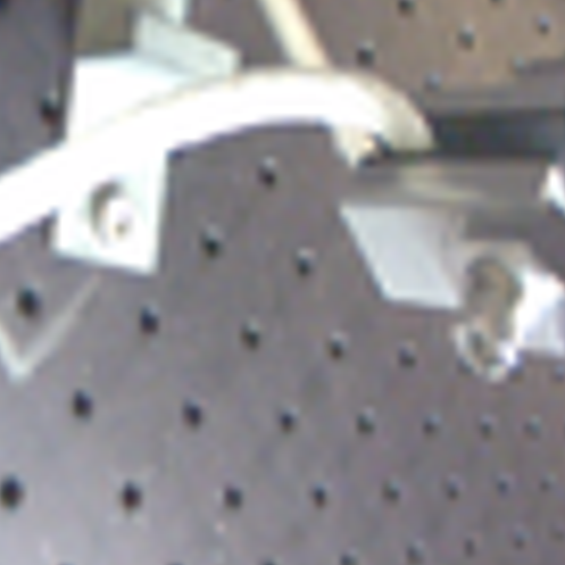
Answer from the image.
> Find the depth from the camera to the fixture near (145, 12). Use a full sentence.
The distance between the lens and the fixture near (145, 12) is 18.3 centimetres.
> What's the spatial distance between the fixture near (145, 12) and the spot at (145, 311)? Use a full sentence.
The distance of the fixture near (145, 12) from the spot at (145, 311) is about 6.6 centimetres.
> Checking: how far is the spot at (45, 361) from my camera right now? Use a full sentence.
Relative to the camera, the spot at (45, 361) sits at a depth of 20.3 centimetres.
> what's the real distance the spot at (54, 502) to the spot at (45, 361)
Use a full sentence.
A string stretched from the spot at (54, 502) to the spot at (45, 361) would measure 2.7 centimetres.
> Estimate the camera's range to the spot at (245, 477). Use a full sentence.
From the viewpoint of this photo, the spot at (245, 477) is 24.9 centimetres away.
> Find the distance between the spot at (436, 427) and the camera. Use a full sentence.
From the look of it, the spot at (436, 427) is 30.8 centimetres from the camera.
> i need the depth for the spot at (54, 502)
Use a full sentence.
The estimated depth of the spot at (54, 502) from the camera is 20.7 centimetres.
